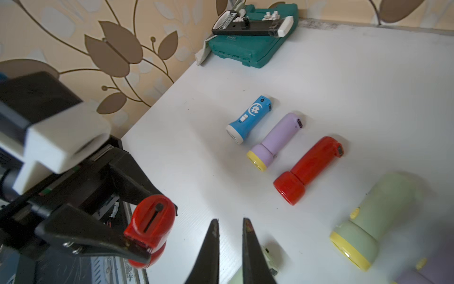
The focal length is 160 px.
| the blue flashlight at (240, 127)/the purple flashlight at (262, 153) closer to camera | The purple flashlight. |
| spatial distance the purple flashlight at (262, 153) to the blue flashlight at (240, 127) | 7.8 cm. |
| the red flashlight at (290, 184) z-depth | 25.0 cm. |
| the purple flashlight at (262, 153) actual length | 12.1 cm. |
